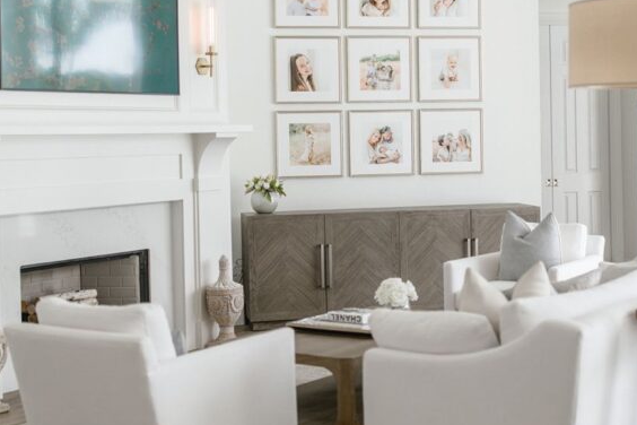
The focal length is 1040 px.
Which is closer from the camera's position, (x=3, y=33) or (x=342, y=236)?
(x=3, y=33)

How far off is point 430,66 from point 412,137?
0.57m

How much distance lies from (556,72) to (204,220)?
13.0 ft

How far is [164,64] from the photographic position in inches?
252

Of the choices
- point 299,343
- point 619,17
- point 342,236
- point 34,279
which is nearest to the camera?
point 619,17

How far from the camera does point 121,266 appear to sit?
6473 millimetres

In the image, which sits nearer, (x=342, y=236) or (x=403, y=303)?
(x=403, y=303)

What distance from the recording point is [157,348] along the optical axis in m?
3.70

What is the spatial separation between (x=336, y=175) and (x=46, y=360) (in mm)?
4359

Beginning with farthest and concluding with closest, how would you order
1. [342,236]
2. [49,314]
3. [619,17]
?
[342,236] → [49,314] → [619,17]

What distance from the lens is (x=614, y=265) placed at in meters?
4.40

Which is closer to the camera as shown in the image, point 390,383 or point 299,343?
point 390,383

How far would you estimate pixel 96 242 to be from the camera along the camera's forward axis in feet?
20.2

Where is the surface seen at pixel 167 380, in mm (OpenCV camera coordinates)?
(-502, 560, 3542)

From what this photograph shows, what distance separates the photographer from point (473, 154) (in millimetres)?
8113

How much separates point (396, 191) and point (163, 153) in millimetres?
2207

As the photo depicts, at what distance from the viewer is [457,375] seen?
11.7ft

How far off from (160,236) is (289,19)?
208 cm

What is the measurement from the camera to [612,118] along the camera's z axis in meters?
9.25

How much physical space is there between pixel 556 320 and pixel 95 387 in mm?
1583

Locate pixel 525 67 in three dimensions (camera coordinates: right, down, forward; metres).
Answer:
(1.65, -1.16, 8.19)

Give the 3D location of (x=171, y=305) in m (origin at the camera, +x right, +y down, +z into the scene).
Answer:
(-0.93, 0.59, 6.71)

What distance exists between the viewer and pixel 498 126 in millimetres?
8171
